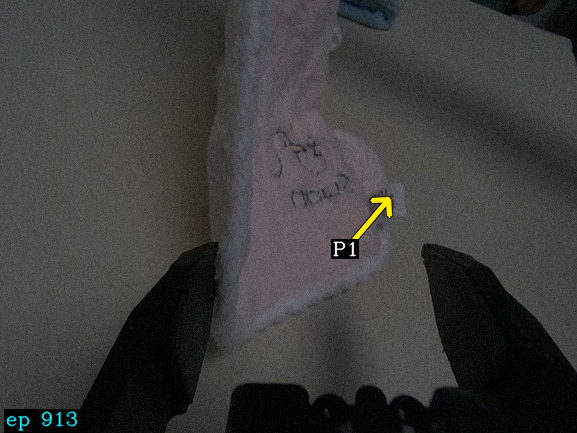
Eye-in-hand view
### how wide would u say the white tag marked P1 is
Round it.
0.02 m

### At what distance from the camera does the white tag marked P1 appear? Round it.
0.21 m

